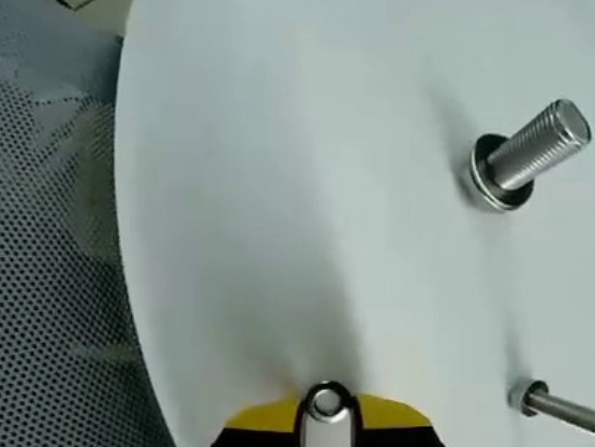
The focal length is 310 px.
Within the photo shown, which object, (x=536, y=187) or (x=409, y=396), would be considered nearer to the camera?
(x=409, y=396)

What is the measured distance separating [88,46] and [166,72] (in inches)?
3.43

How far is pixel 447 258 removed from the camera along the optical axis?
5.04 inches

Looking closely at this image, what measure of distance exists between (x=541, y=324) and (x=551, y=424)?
6.5 cm

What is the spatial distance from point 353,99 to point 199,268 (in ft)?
0.36

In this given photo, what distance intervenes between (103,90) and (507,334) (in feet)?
0.91

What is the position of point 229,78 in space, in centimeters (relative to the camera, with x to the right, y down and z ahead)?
(-3.7, -7.9, 15.4)

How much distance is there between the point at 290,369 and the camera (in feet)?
0.39

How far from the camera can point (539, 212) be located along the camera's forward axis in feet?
0.43

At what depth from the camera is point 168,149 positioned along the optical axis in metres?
0.15

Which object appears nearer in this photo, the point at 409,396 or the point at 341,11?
the point at 409,396

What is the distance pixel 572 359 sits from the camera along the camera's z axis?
11.2 centimetres

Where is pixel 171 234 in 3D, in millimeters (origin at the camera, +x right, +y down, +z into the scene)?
(-58, 4, 135)

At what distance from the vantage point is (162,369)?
0.397 ft

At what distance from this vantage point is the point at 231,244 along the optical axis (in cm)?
13.3

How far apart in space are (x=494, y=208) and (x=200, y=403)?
6.62 inches

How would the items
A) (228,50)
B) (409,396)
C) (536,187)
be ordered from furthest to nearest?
(228,50)
(536,187)
(409,396)

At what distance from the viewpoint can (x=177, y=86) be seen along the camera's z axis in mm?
155

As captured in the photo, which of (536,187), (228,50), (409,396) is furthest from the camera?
(228,50)

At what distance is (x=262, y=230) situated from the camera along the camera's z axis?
13.4cm

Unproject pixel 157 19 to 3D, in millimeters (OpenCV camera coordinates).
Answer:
(-101, -150, 173)

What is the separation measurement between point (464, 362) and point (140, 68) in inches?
9.58

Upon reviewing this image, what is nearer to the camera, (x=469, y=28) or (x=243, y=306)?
(x=243, y=306)
